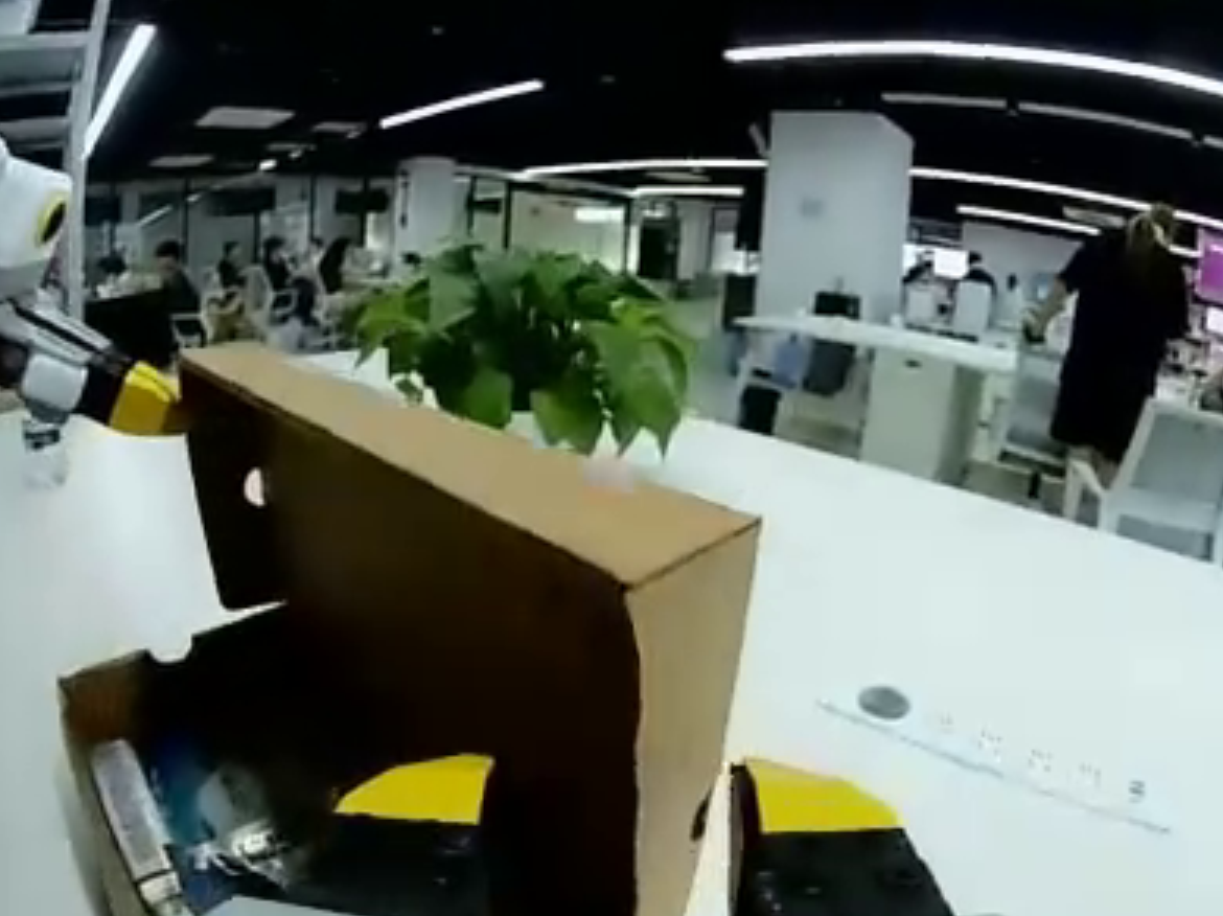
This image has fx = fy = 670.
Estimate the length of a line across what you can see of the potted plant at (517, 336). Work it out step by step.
Physical span ≈ 34.4 cm
Endpoints: (373, 295), (683, 384)
Span in the image = sqrt((683 - 373)^2 + (384 - 295)^2) = 323 px
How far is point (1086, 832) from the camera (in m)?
0.283
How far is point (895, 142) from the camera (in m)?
5.147
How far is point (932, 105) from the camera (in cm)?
451.5
